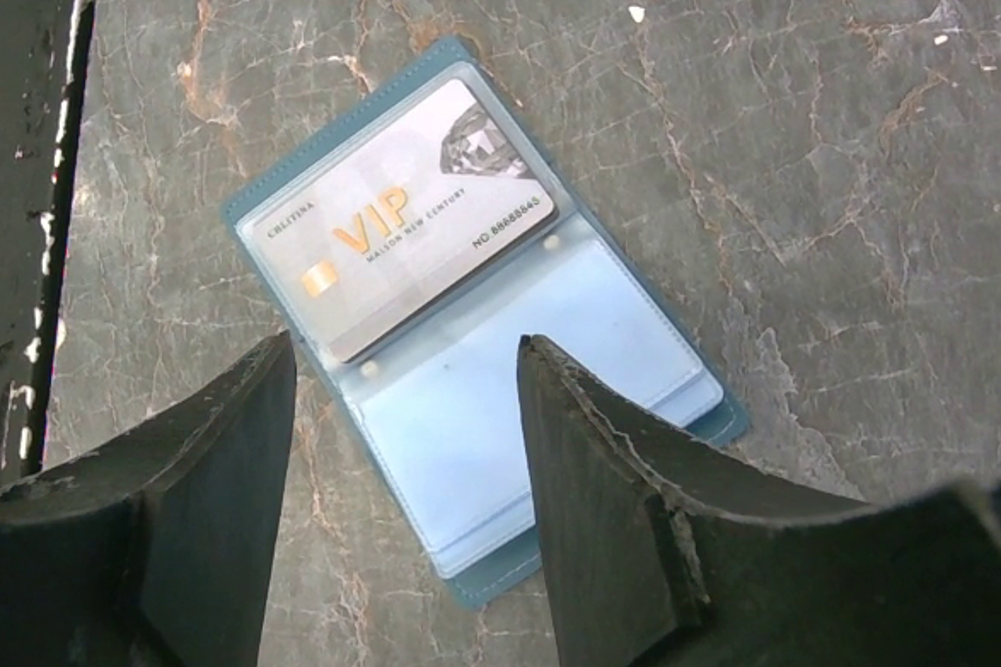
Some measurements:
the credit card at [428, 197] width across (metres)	0.057
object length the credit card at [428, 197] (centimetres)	8.7
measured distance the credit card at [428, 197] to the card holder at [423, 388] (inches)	2.4
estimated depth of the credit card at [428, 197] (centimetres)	23.6
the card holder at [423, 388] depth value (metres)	0.233
